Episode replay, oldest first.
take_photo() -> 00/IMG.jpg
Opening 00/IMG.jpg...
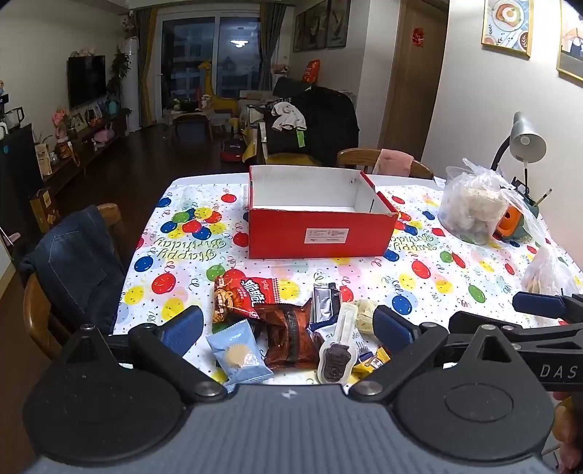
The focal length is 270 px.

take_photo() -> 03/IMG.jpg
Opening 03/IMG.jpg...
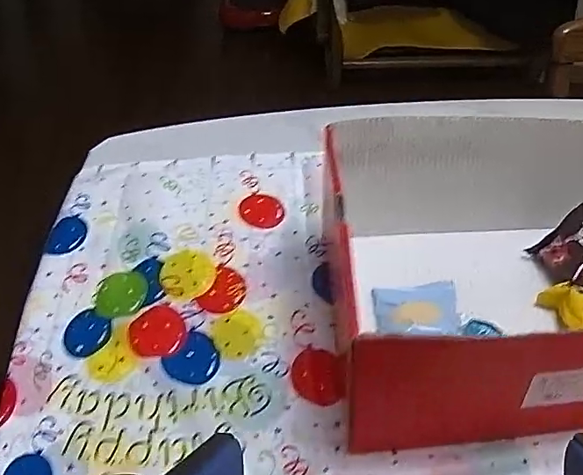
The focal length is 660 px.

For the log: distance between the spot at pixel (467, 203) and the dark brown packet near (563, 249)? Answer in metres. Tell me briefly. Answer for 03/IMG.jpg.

Straight line: 0.088 m.

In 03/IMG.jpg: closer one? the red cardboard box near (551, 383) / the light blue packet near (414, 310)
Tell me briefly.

The red cardboard box, by the look of it.

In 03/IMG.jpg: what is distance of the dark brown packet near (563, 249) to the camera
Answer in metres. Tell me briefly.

Roughly 0.479 m from the viewpoint.

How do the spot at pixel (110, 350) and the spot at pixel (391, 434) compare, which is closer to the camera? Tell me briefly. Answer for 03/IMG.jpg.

The spot at pixel (391, 434) is closest.

